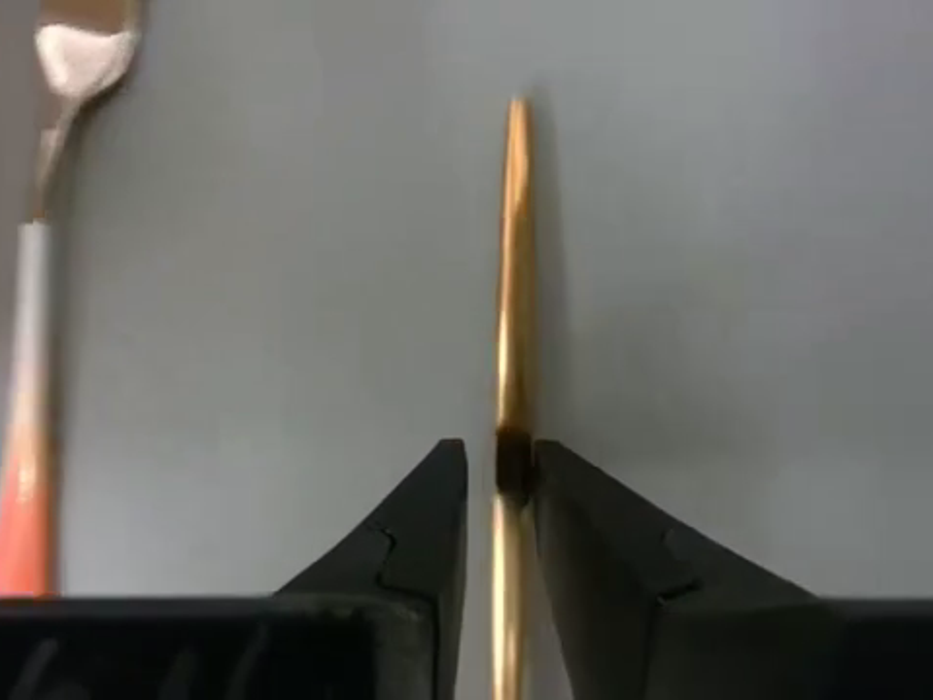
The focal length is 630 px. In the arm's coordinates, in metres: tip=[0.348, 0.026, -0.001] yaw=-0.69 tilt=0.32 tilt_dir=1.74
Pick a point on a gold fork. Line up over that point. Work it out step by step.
Gold fork: pixel (514, 292)
Going straight down, the gripper lands at: (502, 462)
Error right in the image ~ 0.001 m
Error up in the image ~ 0.030 m
Image right, in the arm's axes = (cos(yaw), sin(yaw)) = (cos(-0.69), sin(-0.69)) = (0.771, -0.637)
Image up, in the arm's axes = (-sin(yaw), cos(yaw)) = (0.637, 0.771)
Move = error right * image right + error up * image up = 0.001 * (0.771, -0.637) + 0.030 * (0.637, 0.771) = (0.020, 0.022) m
New position = tip + move = (0.348, 0.026) + (0.020, 0.022) = (0.368, 0.048) m
Length of the move = sqrt(0.020**2 + 0.022**2) = 0.030 m
Already lined up (within 0.02 m)? 0.030 >= 0.02, so no
